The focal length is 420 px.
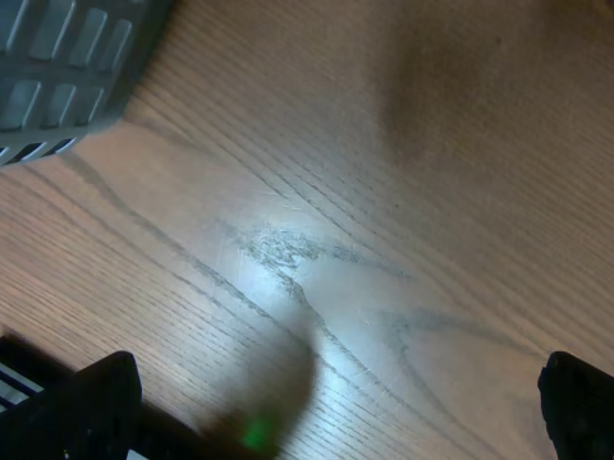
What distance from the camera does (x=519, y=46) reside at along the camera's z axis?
22.0 centimetres

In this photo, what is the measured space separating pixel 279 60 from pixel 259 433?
25.4 centimetres

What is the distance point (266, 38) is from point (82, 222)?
0.561 feet

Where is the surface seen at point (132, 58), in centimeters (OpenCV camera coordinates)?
(-9.5, -9.5, 23.4)

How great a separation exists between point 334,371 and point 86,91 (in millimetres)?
220

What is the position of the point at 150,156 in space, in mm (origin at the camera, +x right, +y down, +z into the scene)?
(-98, -46, 269)

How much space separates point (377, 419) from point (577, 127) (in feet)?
0.739

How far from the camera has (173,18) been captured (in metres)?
0.248

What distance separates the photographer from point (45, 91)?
184 millimetres

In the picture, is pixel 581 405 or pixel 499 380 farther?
pixel 499 380

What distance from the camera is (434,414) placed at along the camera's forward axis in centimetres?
27.7

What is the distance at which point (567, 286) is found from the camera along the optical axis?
0.800ft

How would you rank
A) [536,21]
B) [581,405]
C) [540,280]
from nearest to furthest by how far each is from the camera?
[581,405]
[536,21]
[540,280]

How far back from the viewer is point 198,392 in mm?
302

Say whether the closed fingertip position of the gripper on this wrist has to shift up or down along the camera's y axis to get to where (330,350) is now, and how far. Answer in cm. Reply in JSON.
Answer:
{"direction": "down", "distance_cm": 4.7}

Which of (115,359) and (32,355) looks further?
(32,355)

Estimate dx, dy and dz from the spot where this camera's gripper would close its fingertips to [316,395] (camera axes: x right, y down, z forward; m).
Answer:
(0.002, 0.081, 0.193)

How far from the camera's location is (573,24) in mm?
213

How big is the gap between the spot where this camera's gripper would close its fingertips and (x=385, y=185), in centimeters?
17.0

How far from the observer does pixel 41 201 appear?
288 mm

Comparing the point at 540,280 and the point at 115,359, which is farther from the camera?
the point at 540,280

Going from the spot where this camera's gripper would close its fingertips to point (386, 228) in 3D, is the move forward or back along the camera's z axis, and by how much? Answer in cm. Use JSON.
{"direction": "forward", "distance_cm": 15.9}

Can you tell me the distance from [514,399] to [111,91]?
310 millimetres

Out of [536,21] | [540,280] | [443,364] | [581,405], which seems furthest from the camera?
[443,364]

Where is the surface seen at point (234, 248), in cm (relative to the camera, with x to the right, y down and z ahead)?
(-4.6, 1.2, 27.3)

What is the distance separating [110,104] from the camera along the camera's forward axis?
241 mm

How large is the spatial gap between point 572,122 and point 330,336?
19.5 centimetres
